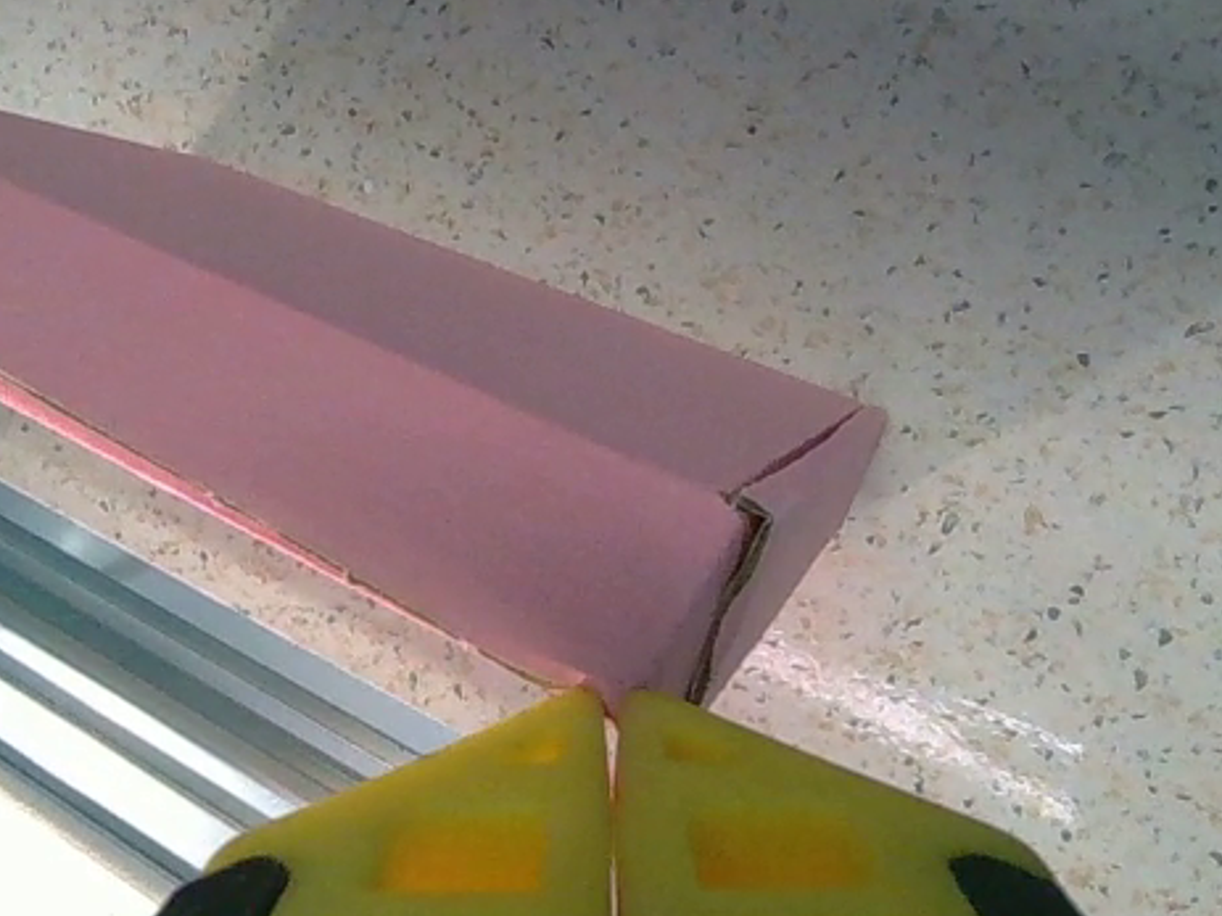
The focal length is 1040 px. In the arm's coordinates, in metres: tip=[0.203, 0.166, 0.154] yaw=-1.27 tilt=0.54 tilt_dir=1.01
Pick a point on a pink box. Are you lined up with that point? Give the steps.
Pink box: pixel (597, 497)
Going straight down, the gripper lands at: (683, 669)
Gap right in the picture ≈ -0.006 m
Gap up in the picture ≈ 0.020 m
Picture right, in the arm's axes = (cos(yaw), sin(yaw)) = (cos(-1.27), sin(-1.27)) = (0.296, -0.955)
Picture up, in the arm's axes = (-sin(yaw), cos(yaw)) = (0.955, 0.296)
Move = gap right * picture right + gap up * picture up = -0.006 * (0.296, -0.955) + 0.020 * (0.955, 0.296) = (0.017, 0.012) m
New position = tip + move = (0.203, 0.166) + (0.017, 0.012) = (0.220, 0.178) m
Distance to move = sqrt(0.017^2 + 0.012^2) = 0.021 m
Lined up (within 0.02 m)? 0.021 >= 0.02, so no
